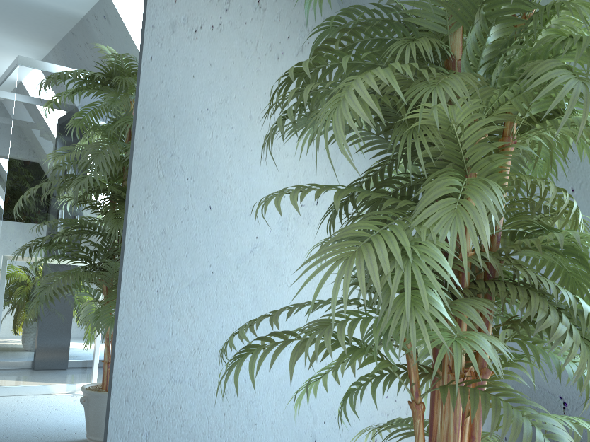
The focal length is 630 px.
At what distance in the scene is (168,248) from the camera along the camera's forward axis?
2.09 metres

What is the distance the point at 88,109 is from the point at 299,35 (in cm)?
88

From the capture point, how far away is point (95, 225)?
1.97 m

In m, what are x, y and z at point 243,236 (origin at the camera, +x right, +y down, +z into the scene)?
(-0.18, 0.06, 2.25)

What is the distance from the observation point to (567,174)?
2.16m

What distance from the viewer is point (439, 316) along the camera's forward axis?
0.94 metres

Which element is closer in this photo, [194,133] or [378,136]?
[378,136]

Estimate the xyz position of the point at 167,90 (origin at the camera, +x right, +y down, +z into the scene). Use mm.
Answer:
(-425, -436, 2105)

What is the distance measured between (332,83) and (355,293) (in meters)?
1.42

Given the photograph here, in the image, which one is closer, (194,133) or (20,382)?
(20,382)

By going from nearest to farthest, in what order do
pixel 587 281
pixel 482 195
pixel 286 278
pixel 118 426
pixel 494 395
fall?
1. pixel 482 195
2. pixel 494 395
3. pixel 587 281
4. pixel 118 426
5. pixel 286 278

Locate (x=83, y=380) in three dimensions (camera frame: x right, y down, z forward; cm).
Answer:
(-65, 49, 193)

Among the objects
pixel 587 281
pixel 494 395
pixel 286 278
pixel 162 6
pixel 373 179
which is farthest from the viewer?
pixel 286 278

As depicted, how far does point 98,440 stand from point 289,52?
151cm

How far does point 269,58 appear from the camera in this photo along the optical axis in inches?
92.0

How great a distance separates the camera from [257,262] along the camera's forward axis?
7.48 feet

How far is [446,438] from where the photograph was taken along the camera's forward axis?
1302mm

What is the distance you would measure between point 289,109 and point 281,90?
98 millimetres

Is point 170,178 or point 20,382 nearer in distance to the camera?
point 20,382

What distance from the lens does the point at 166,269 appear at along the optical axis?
82.0 inches

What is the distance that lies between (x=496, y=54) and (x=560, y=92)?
1.08 ft

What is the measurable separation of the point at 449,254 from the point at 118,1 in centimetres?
151

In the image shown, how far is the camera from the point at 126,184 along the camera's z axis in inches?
80.0
